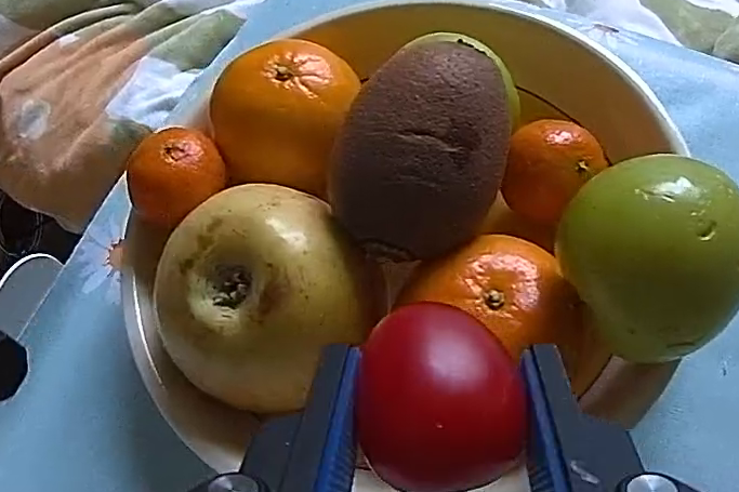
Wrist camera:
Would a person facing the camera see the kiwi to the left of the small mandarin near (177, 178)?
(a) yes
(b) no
a
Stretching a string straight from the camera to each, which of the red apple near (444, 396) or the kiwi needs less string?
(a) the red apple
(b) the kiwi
a
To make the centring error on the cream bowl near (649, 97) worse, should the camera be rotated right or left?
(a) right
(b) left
b
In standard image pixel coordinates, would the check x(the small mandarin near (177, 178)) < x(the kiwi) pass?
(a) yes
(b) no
a
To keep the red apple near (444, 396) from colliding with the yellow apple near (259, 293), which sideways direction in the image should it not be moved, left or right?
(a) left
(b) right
a
